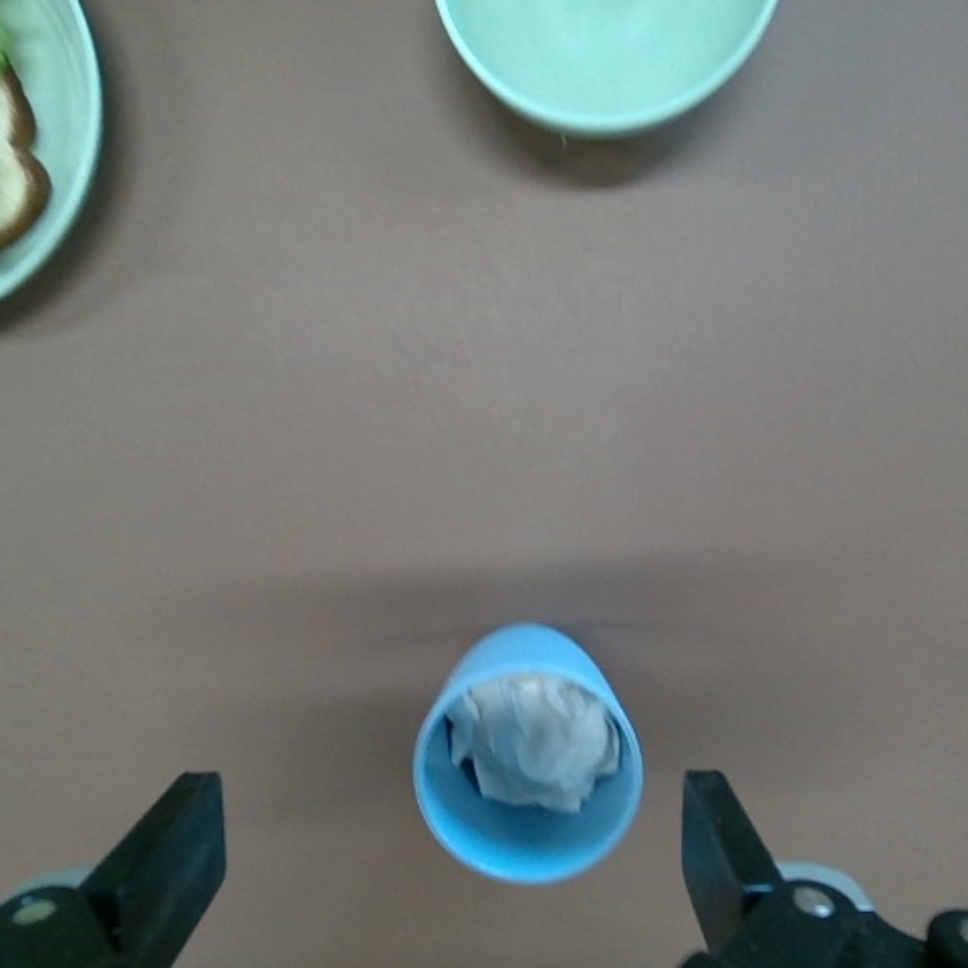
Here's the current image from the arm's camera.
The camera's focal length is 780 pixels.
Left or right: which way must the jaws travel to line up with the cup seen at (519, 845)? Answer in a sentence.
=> From the hand's current position, the cup seen at (519, 845) is to the right.
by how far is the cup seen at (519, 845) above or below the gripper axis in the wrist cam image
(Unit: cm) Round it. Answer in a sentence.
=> In the wrist view, the vertical jog that puts the tool tip in line with the cup seen at (519, 845) is 8 centimetres down.
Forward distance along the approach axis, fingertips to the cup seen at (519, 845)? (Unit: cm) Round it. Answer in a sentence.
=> Projected onto the approach axis, the distance from the fingertips to the cup seen at (519, 845) comes to 12 centimetres.
